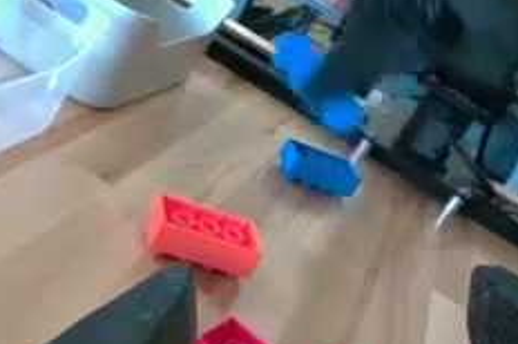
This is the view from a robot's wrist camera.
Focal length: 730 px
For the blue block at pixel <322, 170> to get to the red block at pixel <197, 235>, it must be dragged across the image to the left.
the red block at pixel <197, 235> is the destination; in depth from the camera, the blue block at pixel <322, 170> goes closer
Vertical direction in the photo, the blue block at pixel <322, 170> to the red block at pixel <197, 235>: down.
